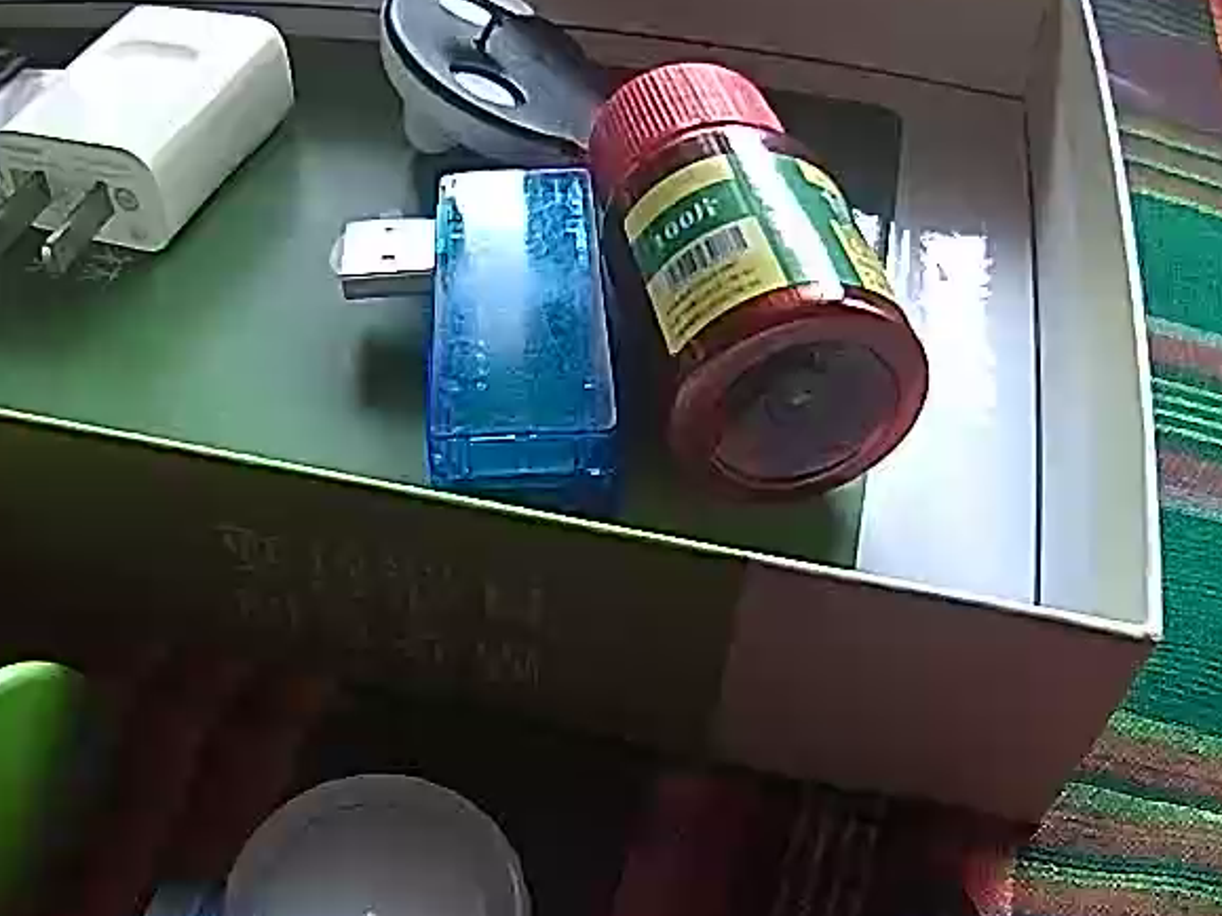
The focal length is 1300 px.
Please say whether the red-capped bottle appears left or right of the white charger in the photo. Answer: Right.
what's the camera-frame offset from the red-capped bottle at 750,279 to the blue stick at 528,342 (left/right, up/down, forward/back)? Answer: Left by 2.4 cm, down by 0.4 cm and forward by 1.8 cm.
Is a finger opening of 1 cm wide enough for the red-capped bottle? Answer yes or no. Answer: No.
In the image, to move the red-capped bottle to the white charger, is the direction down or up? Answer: Up.
